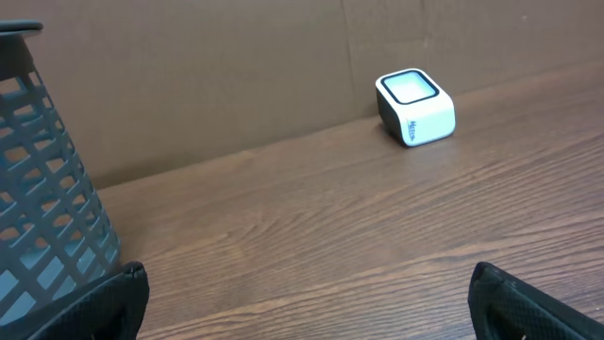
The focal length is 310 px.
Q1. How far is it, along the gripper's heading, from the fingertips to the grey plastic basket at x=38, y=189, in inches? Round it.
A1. 6in in the pointing direction.

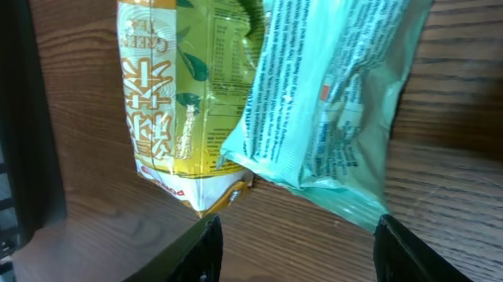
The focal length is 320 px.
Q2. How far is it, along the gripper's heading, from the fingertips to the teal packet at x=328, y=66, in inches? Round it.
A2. 1in in the pointing direction.

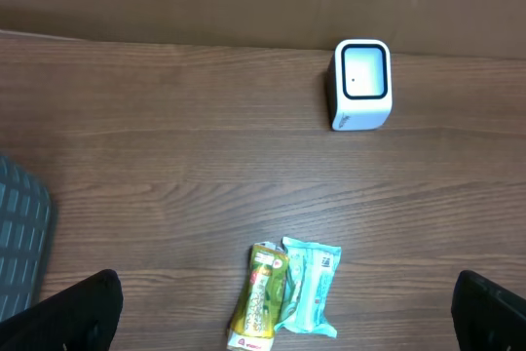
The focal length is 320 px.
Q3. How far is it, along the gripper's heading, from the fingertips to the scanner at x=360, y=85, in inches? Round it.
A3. 17in in the pointing direction.

